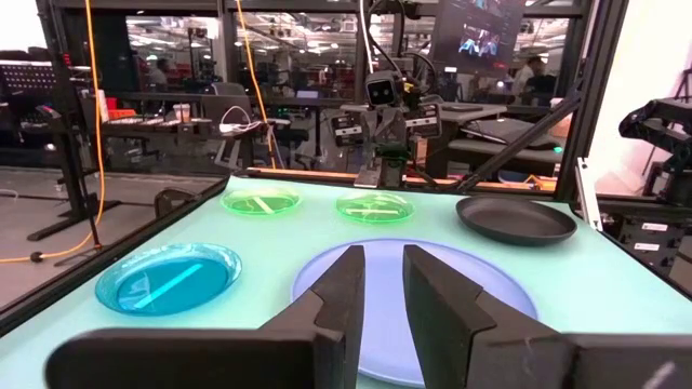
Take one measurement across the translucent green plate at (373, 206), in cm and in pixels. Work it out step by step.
Actual size: about 14.8 cm
Edge pixels: (336, 208), (413, 208)
Apparent size = 413 - 336 = 77 px
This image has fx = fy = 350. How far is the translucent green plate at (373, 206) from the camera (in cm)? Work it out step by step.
Depth = focal length * actual size / apparent size = 350 * 14.8 / 77 = 67.3 cm
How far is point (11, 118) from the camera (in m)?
1.77
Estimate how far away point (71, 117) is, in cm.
175.3
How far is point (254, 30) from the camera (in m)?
3.25
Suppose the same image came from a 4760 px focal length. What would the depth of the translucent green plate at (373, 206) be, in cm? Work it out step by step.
Depth = focal length * actual size / apparent size = 4760 * 14.8 / 77 = 914.9 cm
